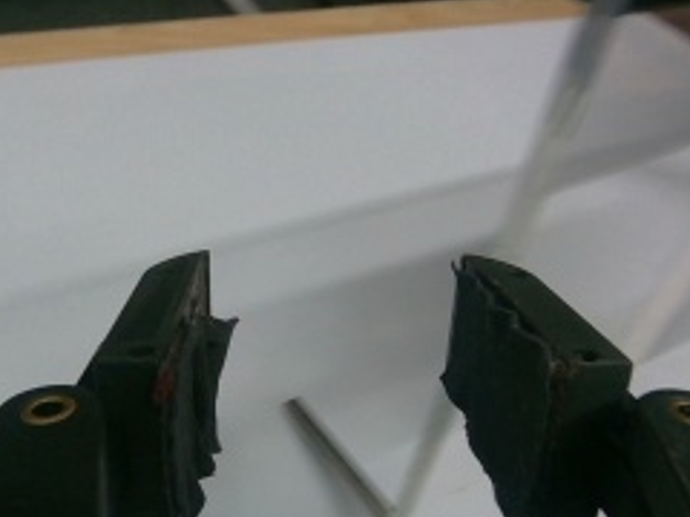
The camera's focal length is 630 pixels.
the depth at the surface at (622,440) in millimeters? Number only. 75
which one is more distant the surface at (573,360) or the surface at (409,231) surface at (409,231)
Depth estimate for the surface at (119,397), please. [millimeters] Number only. 71
